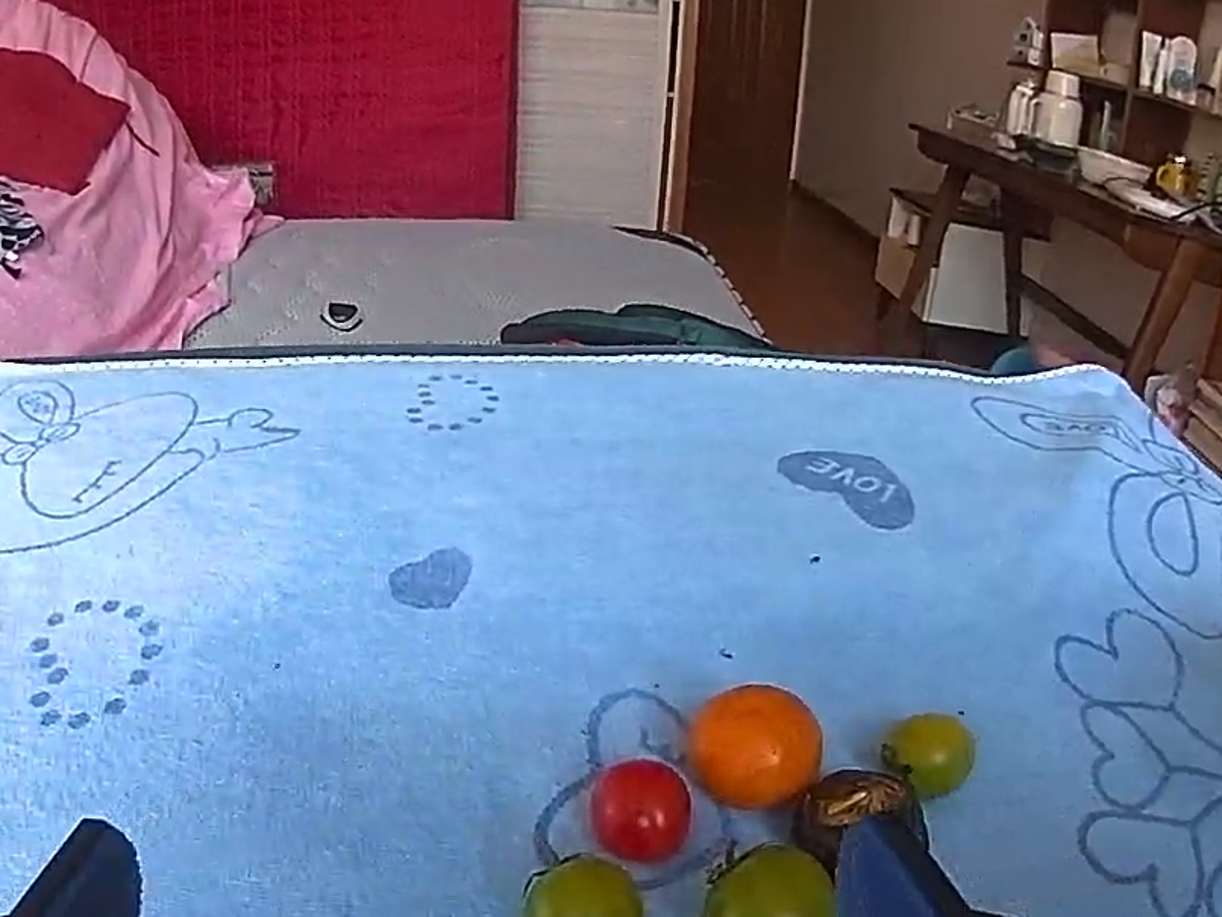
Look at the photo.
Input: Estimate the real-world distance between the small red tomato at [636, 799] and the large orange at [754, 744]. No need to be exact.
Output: 4 cm.
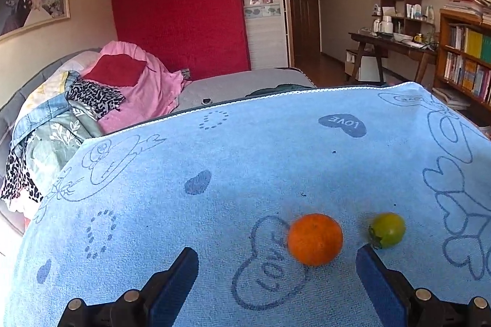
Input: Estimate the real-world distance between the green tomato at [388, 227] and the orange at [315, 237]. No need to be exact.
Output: 6 cm.
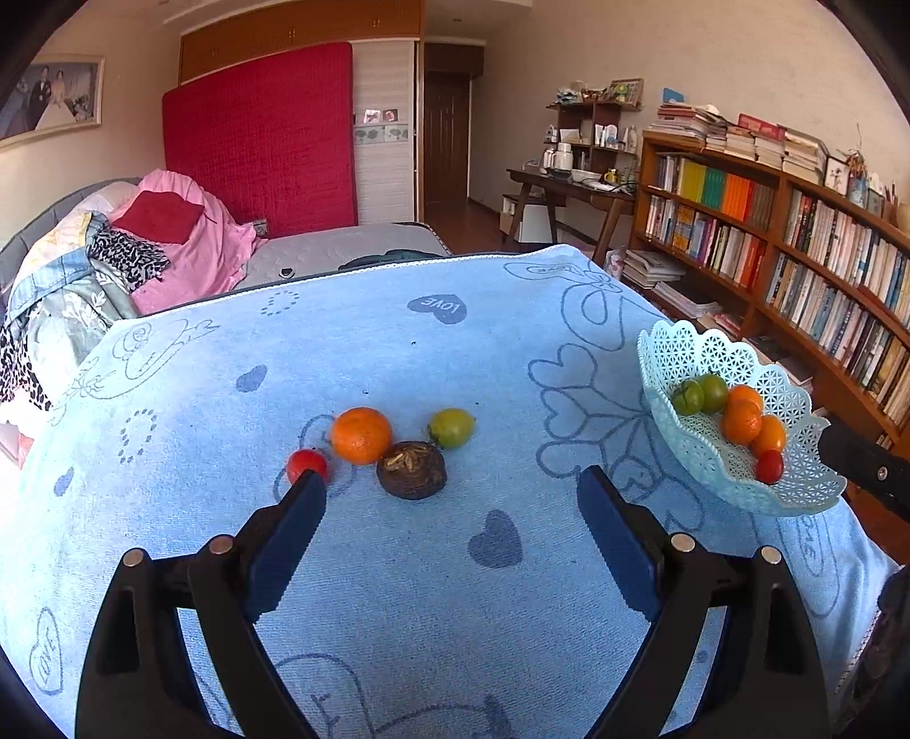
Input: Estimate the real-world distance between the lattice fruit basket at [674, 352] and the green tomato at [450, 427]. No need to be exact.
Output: 21 cm.
